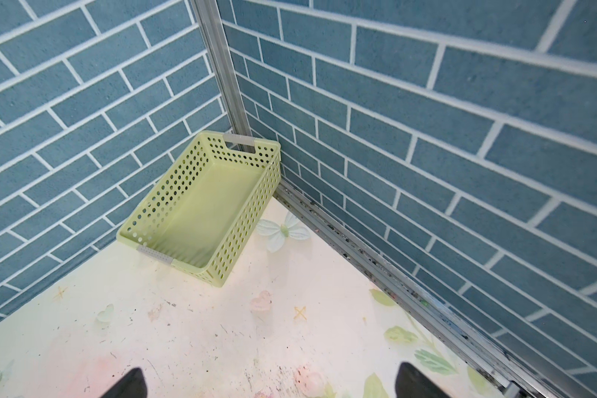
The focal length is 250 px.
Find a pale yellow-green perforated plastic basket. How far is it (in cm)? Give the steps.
Pixel: (192, 222)
Edges: (165, 173), (256, 223)
Size in the image = √((256 − 165)² + (223 − 173)²) = 104 px
Actual size ≈ 22.4 cm
Distance = focal length × actual size ÷ size in the image = 250 × 22.4 ÷ 104 = 53.8 cm
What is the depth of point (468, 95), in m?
0.213
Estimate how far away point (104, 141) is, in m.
0.472
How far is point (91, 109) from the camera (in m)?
0.431
